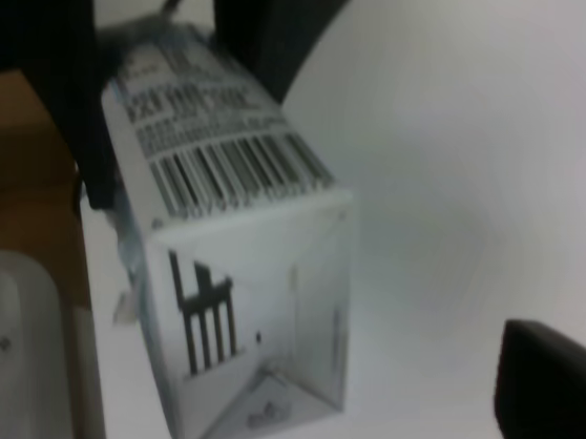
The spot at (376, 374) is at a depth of 357 mm.
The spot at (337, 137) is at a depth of 420 mm.
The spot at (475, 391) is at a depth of 353 mm.
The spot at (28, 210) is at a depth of 1303 mm.
